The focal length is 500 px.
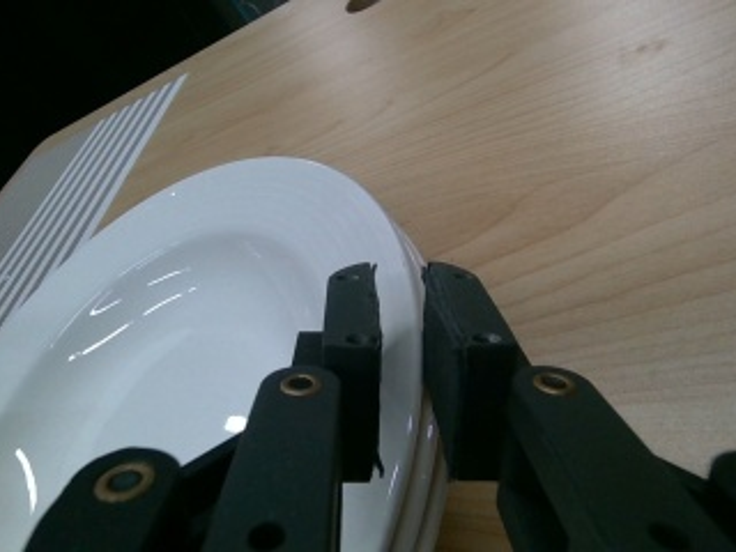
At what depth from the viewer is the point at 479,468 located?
79 millimetres

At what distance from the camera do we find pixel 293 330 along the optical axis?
16.9cm

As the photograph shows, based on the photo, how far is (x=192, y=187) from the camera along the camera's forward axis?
201mm

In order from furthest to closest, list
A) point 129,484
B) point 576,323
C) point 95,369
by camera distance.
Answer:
point 95,369 → point 576,323 → point 129,484

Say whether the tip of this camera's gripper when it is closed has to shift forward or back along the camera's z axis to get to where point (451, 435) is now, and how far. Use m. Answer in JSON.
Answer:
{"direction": "back", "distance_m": 0.033}

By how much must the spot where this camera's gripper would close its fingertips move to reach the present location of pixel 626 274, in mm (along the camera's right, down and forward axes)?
(72, -9, 40)

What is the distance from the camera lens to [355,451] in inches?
3.09

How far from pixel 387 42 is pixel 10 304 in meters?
0.358

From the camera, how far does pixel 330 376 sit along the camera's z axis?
2.86 inches

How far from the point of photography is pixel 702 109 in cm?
17.4

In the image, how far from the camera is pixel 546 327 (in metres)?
0.155

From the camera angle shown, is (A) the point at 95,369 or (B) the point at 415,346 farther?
(A) the point at 95,369

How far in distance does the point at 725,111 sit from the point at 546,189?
61 millimetres

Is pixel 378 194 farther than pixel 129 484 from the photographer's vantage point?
Yes

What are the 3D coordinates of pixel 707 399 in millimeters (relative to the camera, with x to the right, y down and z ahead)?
(84, 30, 124)

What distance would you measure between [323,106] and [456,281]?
0.812ft

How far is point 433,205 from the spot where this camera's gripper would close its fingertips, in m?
0.108

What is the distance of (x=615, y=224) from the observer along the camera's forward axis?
0.165 meters

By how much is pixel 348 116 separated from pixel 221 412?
187mm

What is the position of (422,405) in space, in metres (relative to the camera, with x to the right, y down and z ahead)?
(0.010, 0.024, 0.091)

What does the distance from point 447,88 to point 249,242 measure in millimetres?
141

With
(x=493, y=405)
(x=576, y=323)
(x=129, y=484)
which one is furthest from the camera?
(x=576, y=323)

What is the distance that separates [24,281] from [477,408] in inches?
17.74

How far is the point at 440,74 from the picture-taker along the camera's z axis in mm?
267

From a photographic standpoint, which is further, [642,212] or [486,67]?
[486,67]

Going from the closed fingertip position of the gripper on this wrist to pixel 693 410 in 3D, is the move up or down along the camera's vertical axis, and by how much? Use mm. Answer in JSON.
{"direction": "down", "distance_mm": 25}

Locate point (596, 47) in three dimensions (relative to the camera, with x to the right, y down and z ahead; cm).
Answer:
(10.0, -10.0, 21.9)
